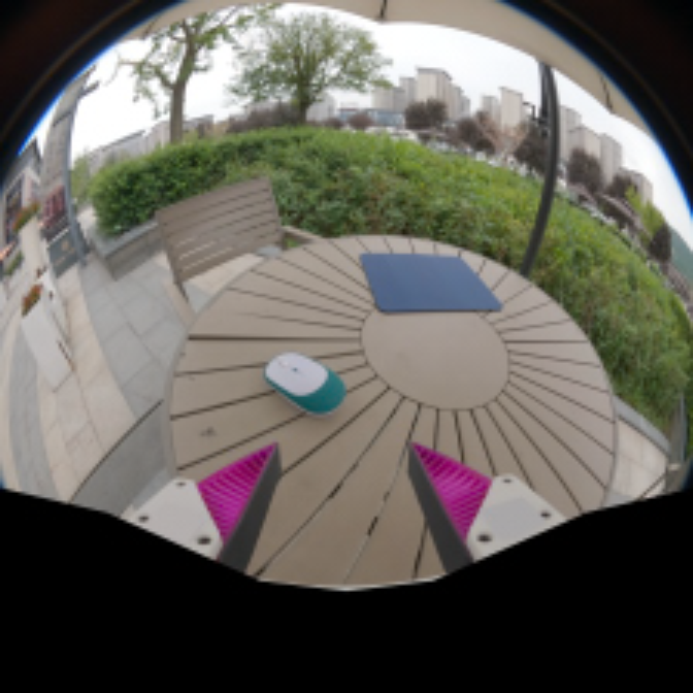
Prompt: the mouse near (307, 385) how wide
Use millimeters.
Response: 53 mm

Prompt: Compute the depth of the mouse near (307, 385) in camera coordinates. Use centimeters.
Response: 28.9 cm

